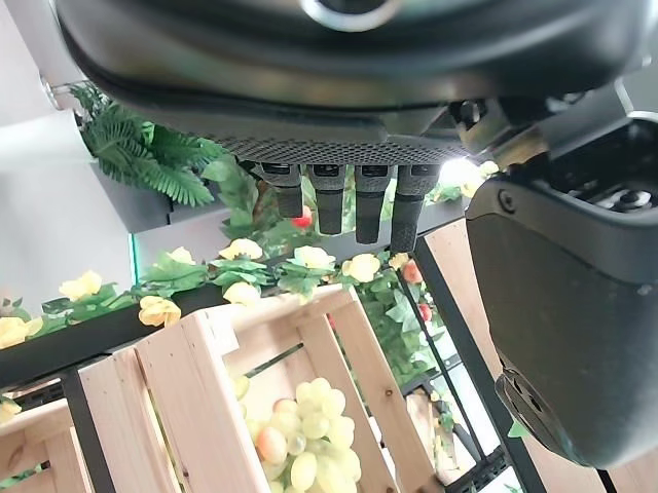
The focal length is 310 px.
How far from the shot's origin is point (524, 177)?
0.059 metres

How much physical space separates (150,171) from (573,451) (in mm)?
1455

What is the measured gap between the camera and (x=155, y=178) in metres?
1.226

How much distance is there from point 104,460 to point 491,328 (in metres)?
0.294

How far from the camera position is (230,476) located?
0.204 m

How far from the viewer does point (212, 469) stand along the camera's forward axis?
0.207m

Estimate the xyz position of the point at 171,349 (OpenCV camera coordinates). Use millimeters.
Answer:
(-123, 65, 221)

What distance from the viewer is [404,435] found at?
0.509 m

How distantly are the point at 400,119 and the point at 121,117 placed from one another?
4.977 ft

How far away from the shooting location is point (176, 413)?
0.217m

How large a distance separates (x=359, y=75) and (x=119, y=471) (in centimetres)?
30.8

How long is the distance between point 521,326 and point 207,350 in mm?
198

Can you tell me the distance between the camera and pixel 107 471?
9.07 inches

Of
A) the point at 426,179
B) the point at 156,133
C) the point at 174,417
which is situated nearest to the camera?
the point at 426,179

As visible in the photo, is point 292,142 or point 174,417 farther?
point 174,417

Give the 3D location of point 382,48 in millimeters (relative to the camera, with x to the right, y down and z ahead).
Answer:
(5, -29, 43)

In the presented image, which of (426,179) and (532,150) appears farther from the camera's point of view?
(426,179)

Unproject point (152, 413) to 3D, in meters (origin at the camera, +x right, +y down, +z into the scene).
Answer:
(-0.137, 0.111, 0.222)

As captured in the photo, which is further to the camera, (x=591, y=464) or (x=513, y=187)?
(x=591, y=464)

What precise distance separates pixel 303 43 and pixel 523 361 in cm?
8.9

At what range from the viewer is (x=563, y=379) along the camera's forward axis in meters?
0.073

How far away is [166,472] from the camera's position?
217mm

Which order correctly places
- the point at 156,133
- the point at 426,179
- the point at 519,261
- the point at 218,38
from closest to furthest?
the point at 218,38 → the point at 519,261 → the point at 426,179 → the point at 156,133
